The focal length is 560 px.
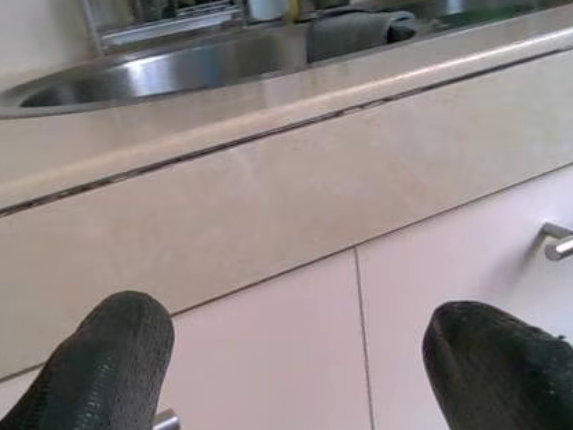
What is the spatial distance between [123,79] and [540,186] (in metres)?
0.487

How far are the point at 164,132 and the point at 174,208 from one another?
0.115 ft

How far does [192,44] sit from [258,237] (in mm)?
505

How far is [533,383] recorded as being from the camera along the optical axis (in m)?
0.070

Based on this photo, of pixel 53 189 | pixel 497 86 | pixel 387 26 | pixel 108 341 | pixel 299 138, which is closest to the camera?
pixel 108 341

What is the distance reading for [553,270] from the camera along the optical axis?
0.401 metres

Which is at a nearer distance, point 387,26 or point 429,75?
point 429,75

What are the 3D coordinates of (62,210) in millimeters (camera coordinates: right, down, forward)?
(-88, -2, 217)

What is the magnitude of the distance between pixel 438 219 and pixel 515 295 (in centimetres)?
11.1

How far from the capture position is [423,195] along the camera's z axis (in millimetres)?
309

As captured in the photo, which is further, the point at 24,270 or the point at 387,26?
the point at 387,26

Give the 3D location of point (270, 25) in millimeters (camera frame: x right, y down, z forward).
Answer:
(-21, -245, 753)

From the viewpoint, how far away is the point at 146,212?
0.234 m

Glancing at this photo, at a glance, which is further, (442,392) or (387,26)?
(387,26)

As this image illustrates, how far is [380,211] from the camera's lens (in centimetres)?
29.8

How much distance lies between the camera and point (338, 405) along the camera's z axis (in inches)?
13.70

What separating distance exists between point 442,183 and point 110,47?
0.537 metres

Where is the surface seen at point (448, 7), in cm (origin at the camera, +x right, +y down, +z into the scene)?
(23.0, -29.4, 83.7)

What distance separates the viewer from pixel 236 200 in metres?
0.253

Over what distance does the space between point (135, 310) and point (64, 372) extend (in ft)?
0.078

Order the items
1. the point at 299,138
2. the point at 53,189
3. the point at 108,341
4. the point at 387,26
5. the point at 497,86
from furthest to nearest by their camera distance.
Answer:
the point at 387,26
the point at 497,86
the point at 299,138
the point at 53,189
the point at 108,341

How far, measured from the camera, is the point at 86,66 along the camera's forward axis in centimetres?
66.4

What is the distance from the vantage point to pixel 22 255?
216 millimetres
